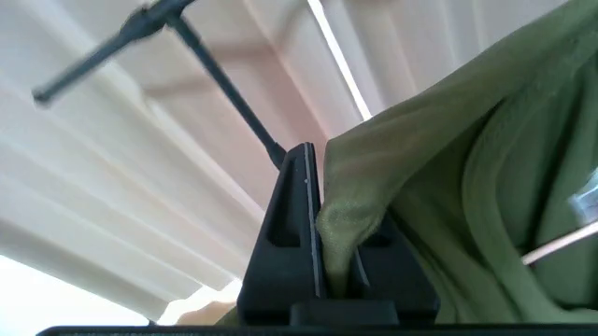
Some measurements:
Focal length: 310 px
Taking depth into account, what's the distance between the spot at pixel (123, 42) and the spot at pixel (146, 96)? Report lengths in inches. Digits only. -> 10.4
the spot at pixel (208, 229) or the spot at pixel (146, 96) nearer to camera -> spot at pixel (146, 96)
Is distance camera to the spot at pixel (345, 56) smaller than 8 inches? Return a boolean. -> false
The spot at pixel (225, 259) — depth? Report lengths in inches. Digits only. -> 45.9
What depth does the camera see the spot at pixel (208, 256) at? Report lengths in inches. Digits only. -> 45.0
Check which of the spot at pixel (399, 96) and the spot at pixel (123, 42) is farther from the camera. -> spot at pixel (399, 96)
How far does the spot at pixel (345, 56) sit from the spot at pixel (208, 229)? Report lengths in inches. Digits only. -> 28.7
